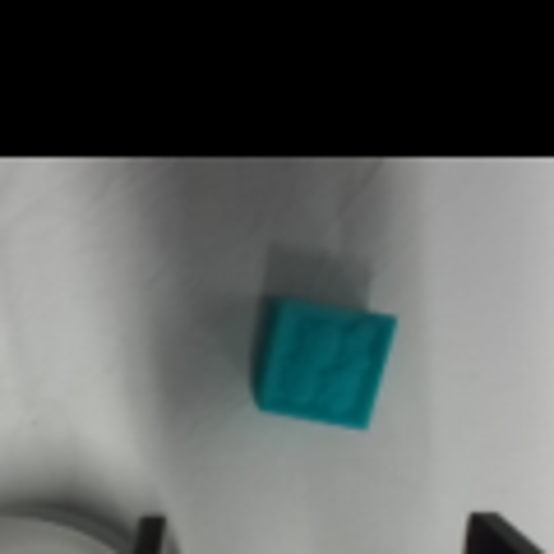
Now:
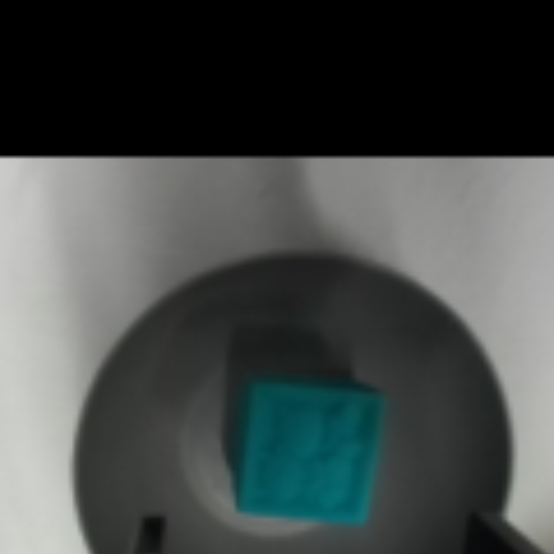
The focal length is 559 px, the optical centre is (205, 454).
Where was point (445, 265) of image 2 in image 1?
[179, 482]
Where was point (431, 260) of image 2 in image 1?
[168, 478]
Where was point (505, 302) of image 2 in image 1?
[228, 511]
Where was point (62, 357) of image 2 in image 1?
out of view
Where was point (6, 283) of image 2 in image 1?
out of view
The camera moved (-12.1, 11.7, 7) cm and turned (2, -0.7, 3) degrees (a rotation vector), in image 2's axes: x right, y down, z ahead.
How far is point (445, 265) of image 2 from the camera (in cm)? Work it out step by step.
Match in image 1: (179, 482)
Lens distortion: small
With the camera's turn undone = (179, 482) rotated by (-2, 0.7, -3) degrees = (188, 503)
Disparity in x = 188 - 445 = -257 px
Pixels from centre = 188 - 205 = -17 px
Depth = (focal length * move right - pixels from centre * move ahead) / disparity = (559 * (-12.1) - (-17) * 7) / (-257) = (-6763.9 - (-119)) / (-257) = -6644.9 / (-257) = 25.9 cm
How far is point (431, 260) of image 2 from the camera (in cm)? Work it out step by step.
Match in image 1: (168, 478)
Lens distortion: small
With the camera's turn undone = (168, 478) rotated by (-2, 0.7, -3) degrees = (177, 499)
Disparity in x = 177 - 431 = -254 px
Pixels from centre = 177 - 205 = -28 px
Depth = (focal length * move right - pixels from centre * move ahead) / disparity = (559 * (-12.1) - (-28) * 7) / (-254) = (-6763.9 - (-196)) / (-254) = -6567.9 / (-254) = 25.9 cm
